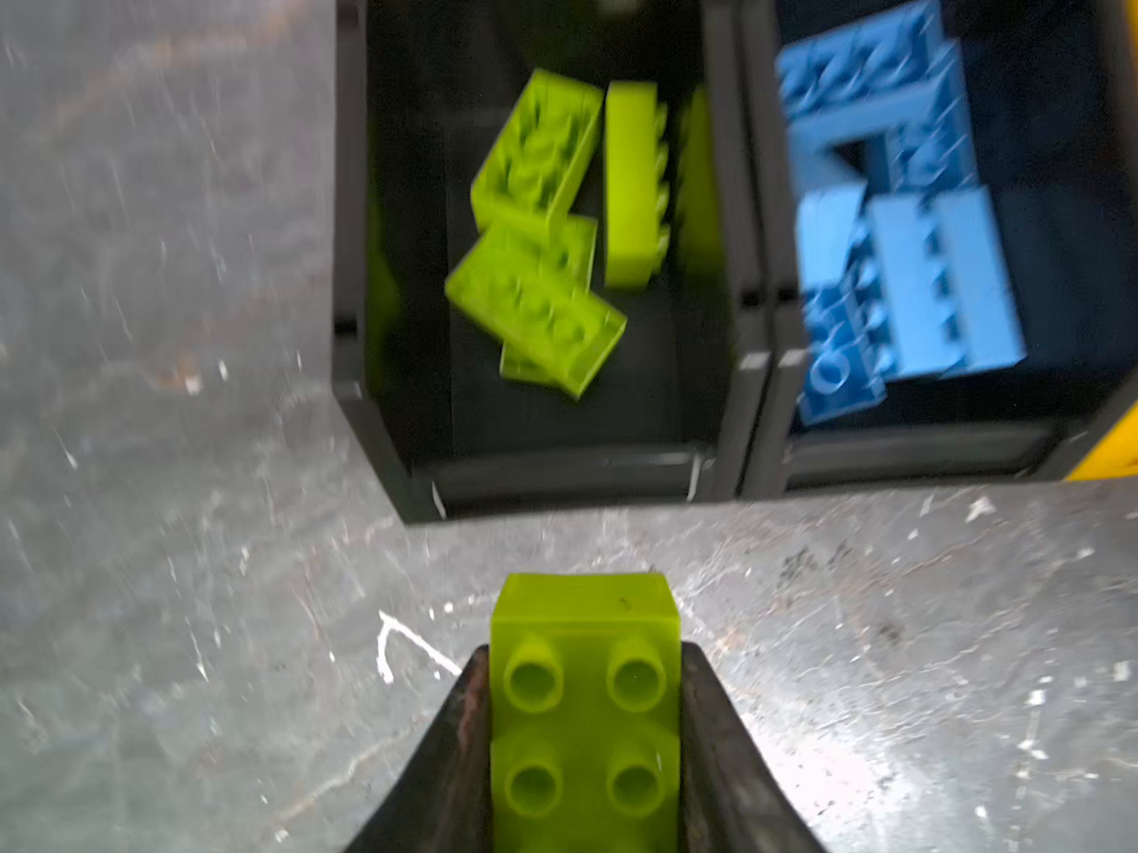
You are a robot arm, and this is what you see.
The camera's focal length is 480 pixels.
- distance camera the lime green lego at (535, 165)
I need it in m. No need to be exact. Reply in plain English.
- Roughly 0.19 m.
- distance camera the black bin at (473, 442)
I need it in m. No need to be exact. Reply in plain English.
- Roughly 0.21 m.
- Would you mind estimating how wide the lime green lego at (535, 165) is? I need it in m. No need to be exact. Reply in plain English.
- Approximately 0.04 m.
